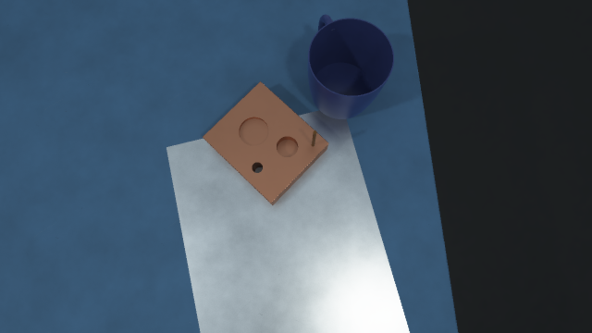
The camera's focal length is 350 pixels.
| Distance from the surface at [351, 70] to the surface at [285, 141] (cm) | 14 cm |
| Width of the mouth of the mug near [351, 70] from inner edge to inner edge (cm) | 10 cm |
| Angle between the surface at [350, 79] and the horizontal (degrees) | 0° |
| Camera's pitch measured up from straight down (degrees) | 12° |
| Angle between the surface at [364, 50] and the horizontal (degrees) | 86° |
